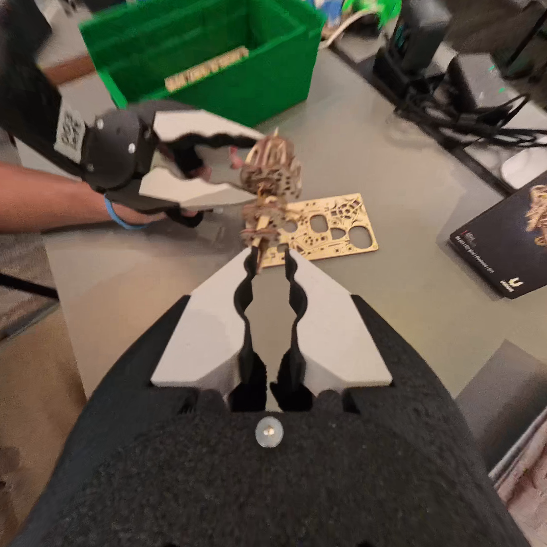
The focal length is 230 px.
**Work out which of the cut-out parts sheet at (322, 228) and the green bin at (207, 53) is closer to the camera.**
cut-out parts sheet

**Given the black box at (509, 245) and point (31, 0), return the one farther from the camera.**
point (31, 0)

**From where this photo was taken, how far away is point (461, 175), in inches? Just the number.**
13.1

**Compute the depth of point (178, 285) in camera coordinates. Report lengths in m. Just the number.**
0.296

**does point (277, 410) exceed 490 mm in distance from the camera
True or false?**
false

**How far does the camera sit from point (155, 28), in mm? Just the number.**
363

